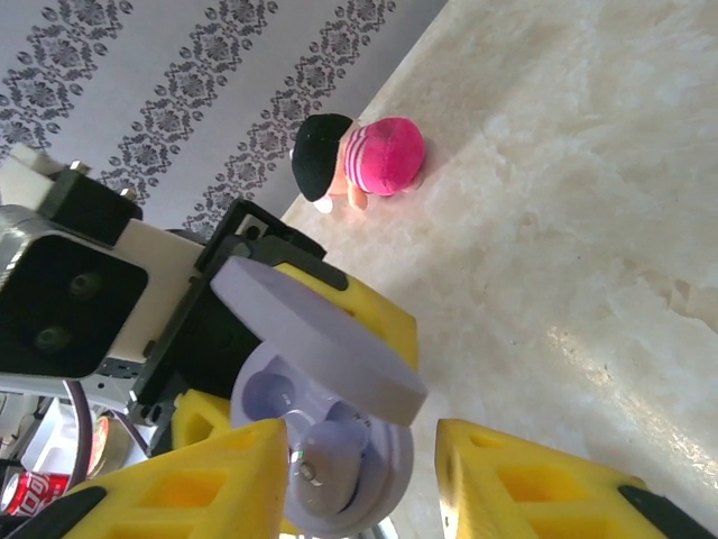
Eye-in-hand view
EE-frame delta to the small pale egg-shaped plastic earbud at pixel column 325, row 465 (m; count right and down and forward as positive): -0.008, 0.010, 0.002
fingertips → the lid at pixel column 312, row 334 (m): 0.030
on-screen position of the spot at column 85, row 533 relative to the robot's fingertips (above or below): below
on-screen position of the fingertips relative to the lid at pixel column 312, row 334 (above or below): below
